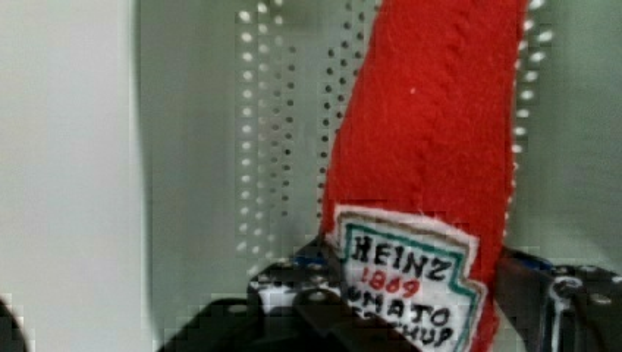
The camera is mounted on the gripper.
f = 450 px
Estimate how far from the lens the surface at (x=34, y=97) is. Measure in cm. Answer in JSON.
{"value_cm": 19.6}
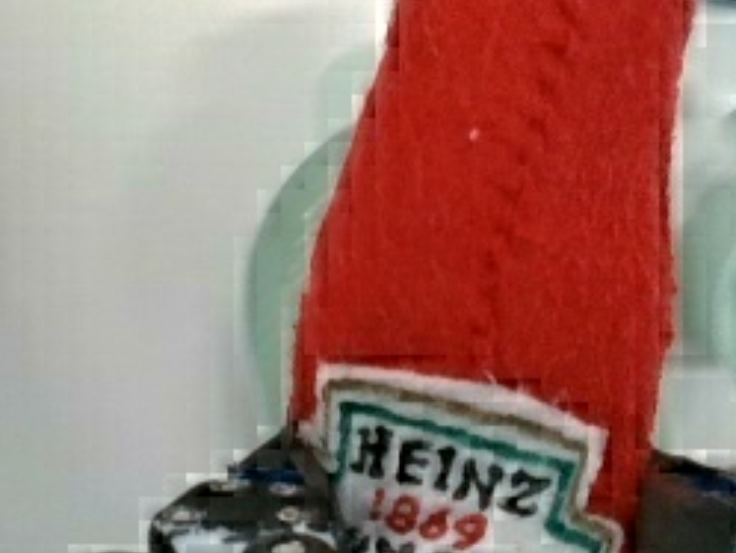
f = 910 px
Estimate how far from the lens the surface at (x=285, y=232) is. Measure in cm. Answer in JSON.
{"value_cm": 43.6}
